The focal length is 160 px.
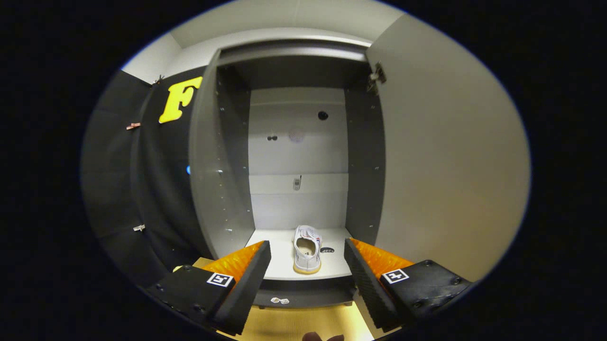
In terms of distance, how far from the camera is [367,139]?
34.6 cm

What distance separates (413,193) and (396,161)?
7.3 cm

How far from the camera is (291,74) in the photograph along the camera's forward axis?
0.352 meters

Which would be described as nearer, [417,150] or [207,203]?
[417,150]

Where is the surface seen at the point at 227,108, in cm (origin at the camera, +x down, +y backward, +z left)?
(-19.3, -31.0, 19.5)

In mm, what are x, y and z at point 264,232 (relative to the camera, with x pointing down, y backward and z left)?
(225, -500, 150)

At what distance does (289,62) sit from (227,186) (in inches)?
14.95

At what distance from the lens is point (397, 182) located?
0.774 ft

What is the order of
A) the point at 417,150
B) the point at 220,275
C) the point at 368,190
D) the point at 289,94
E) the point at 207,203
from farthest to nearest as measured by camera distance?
the point at 289,94 → the point at 368,190 → the point at 207,203 → the point at 417,150 → the point at 220,275

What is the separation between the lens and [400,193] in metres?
0.228

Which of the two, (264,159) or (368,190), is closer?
(368,190)

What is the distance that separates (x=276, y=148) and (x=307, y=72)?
0.292 metres

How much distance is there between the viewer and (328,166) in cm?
51.3

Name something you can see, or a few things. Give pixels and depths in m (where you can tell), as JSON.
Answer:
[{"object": "cabinet door", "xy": [450, 161]}, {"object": "bottom shelf", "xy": [332, 270], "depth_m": 0.282}, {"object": "shoe cabinet", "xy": [298, 142], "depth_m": 0.495}, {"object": "white shoe", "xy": [306, 249], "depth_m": 0.357}]

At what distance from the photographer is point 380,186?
0.979ft

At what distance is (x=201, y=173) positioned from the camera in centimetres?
23.3

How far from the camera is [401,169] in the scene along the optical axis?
22.4cm

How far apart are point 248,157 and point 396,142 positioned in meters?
0.435
